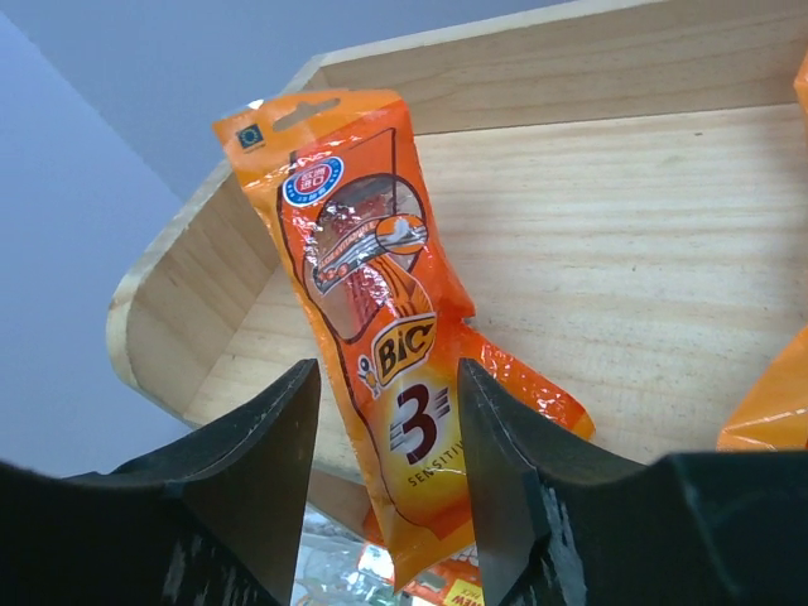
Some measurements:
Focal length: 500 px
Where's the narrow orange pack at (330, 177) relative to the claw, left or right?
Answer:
left
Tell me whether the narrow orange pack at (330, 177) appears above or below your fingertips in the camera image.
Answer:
above
